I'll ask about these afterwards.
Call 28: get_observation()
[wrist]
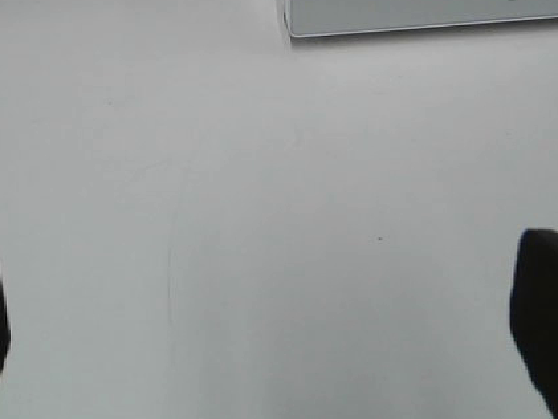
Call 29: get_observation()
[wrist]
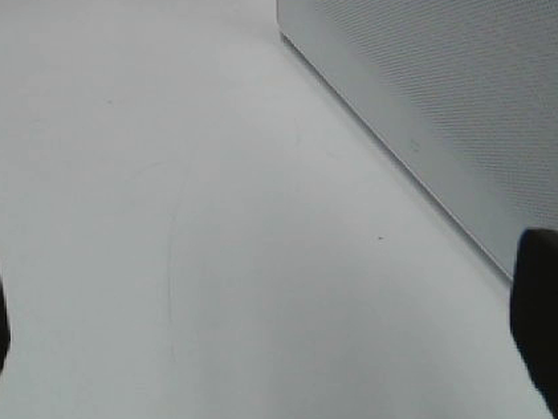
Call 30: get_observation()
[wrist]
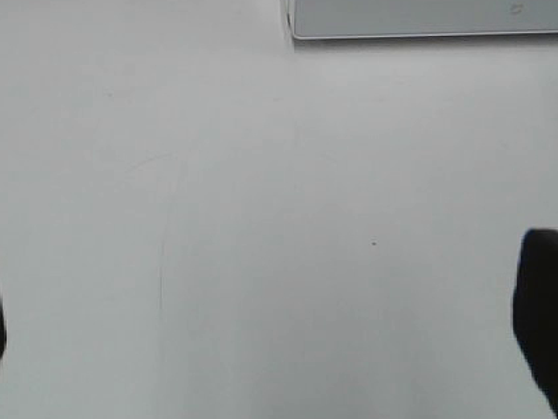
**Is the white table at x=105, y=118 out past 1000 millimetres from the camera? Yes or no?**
No

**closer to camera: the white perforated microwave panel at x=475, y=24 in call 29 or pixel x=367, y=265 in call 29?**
white perforated microwave panel at x=475, y=24 in call 29

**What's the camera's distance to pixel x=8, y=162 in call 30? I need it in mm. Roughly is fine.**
464

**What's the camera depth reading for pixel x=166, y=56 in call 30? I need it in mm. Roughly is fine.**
532

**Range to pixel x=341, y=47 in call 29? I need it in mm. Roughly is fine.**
459

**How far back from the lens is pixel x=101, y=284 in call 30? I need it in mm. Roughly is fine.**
412

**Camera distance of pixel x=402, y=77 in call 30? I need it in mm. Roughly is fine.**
523

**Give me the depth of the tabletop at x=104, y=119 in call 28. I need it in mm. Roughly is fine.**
496

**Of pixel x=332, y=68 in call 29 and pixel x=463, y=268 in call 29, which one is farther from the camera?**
pixel x=332, y=68 in call 29

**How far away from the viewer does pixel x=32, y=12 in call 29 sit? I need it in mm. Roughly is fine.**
571

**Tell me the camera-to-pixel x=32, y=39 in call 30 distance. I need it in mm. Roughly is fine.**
540

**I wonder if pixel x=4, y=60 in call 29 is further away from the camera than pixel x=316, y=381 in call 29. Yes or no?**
Yes

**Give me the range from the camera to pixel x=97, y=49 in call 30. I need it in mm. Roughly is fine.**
535

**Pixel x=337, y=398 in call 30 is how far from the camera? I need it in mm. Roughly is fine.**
377

